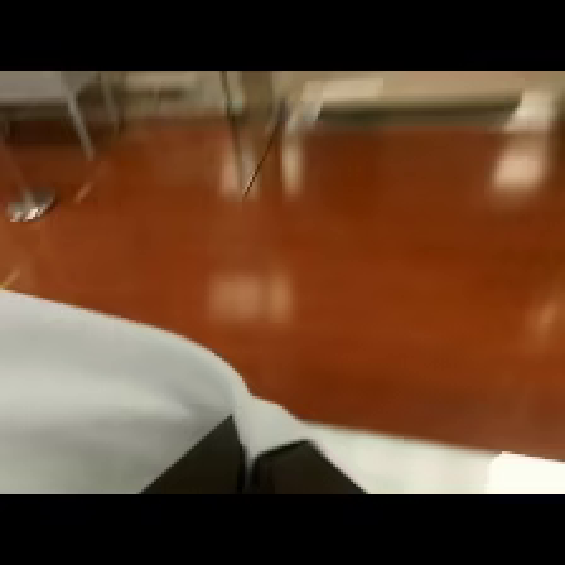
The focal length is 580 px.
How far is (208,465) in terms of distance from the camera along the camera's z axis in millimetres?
149

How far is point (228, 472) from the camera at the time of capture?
14.9 cm

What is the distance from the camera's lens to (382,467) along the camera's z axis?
30.60 inches

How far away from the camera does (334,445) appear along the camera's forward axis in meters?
0.810

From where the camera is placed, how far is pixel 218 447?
0.164 m

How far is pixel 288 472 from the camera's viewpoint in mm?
147

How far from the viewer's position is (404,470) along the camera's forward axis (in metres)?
0.772

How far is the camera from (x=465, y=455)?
2.567 feet

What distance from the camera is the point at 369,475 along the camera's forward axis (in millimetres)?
771
